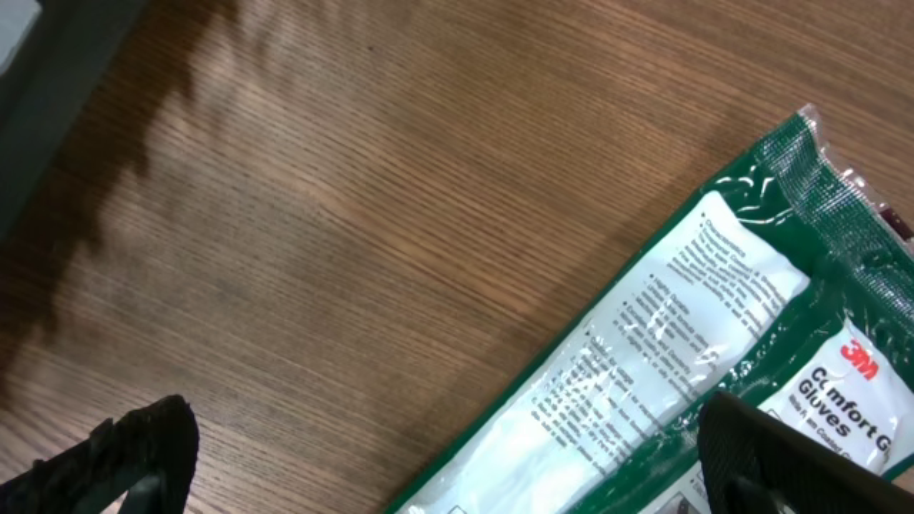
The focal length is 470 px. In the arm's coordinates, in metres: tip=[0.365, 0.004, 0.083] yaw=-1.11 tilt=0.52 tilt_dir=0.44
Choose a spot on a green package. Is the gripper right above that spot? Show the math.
Green package: at (753, 307)
Where the gripper would land: (451, 355)
Offset right in the picture ≈ 0.116 m
Offset up in the picture ≈ 0.022 m
Picture right, in the arm's axes = (cos(yaw), sin(yaw)) = (cos(-1.11), sin(-1.11)) = (0.445, -0.896)
Picture up, in the arm's axes = (-sin(yaw), cos(yaw)) = (0.896, 0.445)
Move = offset right × picture right + offset up × picture up = 0.116 × (0.445, -0.896) + 0.022 × (0.896, 0.445) = (0.071, -0.094) m
Goal = tip + move = (0.365, 0.004) + (0.071, -0.094) = (0.436, -0.090) m
Length of the move = √(0.071² + (-0.094)²) = 0.118 m
Lined up (within 0.02 m)? 0.118 ≥ 0.02, so no
